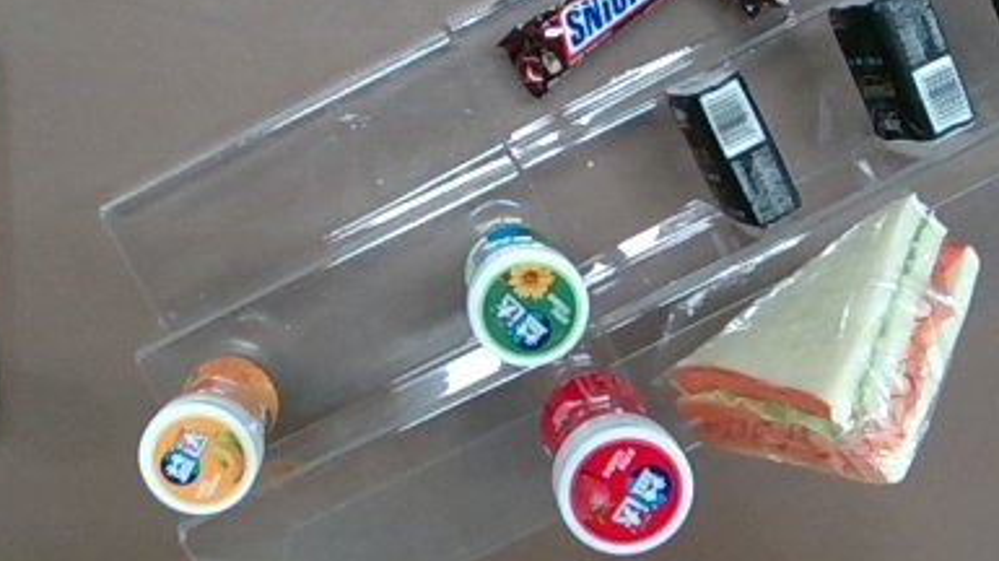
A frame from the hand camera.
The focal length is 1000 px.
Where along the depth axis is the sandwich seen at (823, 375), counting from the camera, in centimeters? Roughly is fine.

about 38 centimeters

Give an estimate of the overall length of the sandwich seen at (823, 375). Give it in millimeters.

about 134 millimeters

